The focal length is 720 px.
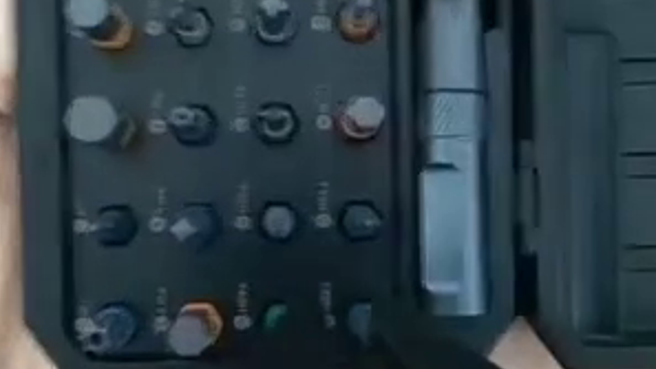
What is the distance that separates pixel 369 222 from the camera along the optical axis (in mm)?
130

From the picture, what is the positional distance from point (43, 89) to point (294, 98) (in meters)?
0.046

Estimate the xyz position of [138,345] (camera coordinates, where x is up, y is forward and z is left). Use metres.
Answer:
(-0.030, 0.129, 0.035)

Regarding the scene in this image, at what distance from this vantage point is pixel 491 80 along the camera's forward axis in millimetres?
133

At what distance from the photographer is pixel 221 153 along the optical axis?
0.131 meters

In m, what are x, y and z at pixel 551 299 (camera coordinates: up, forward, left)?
(-0.022, 0.135, -0.041)

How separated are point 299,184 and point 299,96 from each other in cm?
1.6

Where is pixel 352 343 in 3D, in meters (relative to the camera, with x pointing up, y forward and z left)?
(-0.029, 0.130, -0.004)

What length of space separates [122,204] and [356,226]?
0.142ft

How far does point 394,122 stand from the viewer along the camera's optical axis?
132 mm

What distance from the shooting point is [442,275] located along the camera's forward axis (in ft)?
0.421

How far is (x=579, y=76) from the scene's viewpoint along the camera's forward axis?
0.141m

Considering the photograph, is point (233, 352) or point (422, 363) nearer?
point (422, 363)

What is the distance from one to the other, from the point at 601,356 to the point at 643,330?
0.041 feet

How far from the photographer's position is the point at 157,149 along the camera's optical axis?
13.1 cm

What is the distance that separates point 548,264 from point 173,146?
2.87 inches

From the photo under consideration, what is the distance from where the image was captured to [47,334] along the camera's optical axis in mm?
128

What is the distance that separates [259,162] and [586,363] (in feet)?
0.236

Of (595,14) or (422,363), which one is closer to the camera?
(422,363)

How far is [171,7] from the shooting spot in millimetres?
132
